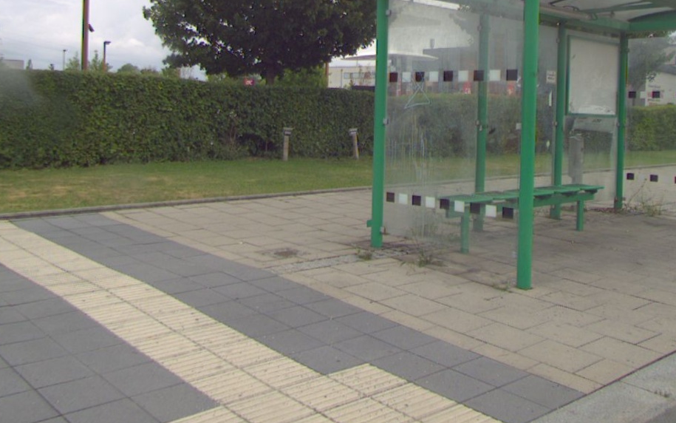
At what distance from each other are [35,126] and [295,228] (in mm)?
5366

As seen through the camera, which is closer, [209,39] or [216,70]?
[209,39]

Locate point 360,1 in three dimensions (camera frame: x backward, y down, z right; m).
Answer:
(-12.88, -3.62, 0.41)

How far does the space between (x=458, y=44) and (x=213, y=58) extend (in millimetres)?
8392

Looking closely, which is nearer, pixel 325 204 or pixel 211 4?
pixel 325 204

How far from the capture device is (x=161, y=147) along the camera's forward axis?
12.1m

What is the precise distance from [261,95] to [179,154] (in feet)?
6.37

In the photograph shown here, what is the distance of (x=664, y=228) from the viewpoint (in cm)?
809

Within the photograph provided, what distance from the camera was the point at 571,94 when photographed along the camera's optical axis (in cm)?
853

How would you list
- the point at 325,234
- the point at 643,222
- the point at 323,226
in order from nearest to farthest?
the point at 325,234 < the point at 323,226 < the point at 643,222

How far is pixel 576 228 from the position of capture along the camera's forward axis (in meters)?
7.83

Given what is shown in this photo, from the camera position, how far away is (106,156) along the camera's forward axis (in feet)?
38.0

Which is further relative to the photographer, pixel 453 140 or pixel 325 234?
pixel 453 140

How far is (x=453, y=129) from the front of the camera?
17878 millimetres

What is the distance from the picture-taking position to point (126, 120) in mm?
11539

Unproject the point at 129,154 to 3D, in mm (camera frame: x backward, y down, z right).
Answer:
(-11690, -888, -3359)

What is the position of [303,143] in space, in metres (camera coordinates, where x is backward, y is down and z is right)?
(-14.02, -1.25, -0.67)

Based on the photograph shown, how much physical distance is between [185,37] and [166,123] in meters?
3.22

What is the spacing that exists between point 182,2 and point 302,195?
5377 millimetres

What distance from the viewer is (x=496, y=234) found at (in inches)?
283

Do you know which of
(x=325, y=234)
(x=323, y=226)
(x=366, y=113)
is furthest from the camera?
(x=366, y=113)

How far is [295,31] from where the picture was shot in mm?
12714

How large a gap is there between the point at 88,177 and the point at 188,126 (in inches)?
118
